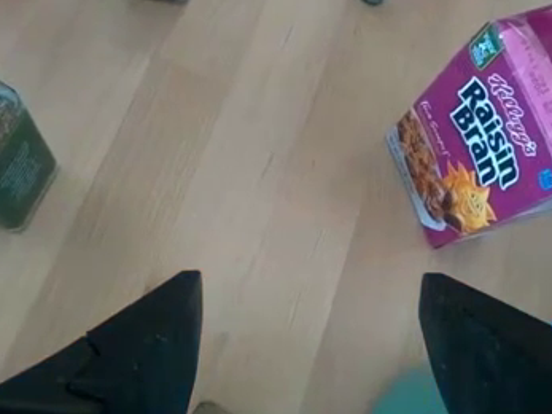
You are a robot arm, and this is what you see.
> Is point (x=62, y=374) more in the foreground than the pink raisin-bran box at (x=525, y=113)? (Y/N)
Y
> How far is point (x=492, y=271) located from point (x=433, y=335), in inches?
8.8 in
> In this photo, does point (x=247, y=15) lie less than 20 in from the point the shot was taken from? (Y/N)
Y
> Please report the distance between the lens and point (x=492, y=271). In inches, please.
11.8 in
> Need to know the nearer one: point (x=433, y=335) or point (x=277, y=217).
point (x=433, y=335)
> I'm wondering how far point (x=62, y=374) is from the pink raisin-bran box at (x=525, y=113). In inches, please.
7.2 in
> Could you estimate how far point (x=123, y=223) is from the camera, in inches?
10.4 in
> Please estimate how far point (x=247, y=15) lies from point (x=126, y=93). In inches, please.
3.5 in
